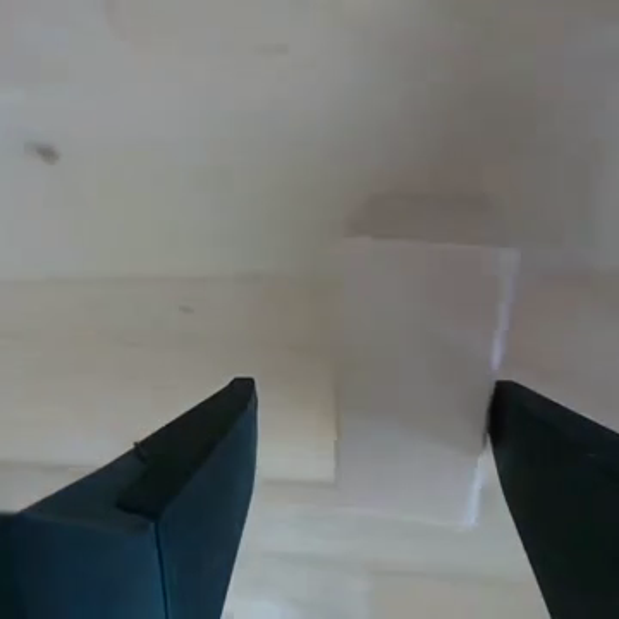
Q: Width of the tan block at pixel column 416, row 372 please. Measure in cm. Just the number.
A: 2.9
